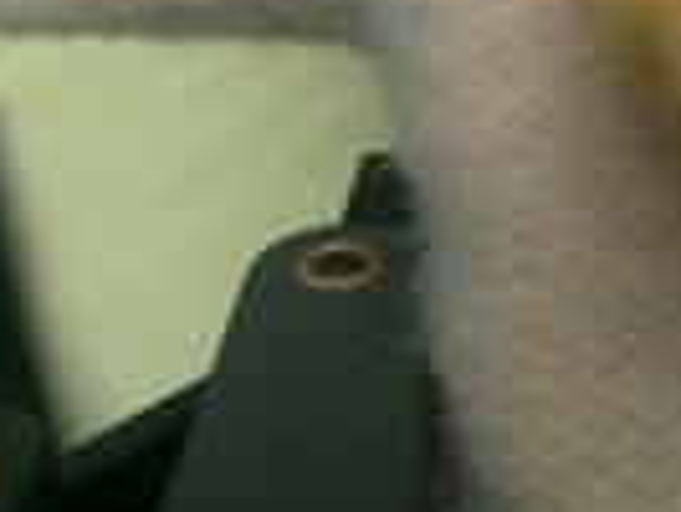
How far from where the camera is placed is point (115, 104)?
27.9 cm

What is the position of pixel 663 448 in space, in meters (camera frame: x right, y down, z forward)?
(0.019, 0.011, 0.065)

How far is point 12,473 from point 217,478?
0.011 metres

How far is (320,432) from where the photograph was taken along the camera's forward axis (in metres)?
0.069

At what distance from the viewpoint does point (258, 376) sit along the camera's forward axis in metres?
0.075

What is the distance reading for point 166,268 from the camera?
0.266 meters

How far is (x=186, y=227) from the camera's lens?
26.7 cm

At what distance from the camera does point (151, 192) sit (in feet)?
0.891

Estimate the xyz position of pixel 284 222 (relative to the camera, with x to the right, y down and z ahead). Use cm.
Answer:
(-1.2, -0.8, 26.2)

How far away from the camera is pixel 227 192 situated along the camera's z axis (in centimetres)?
26.7

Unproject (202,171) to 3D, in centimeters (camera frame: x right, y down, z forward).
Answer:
(-3.1, -2.0, 27.0)

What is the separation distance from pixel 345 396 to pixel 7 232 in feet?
0.693

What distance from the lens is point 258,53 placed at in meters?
0.273

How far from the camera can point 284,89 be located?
27.0cm
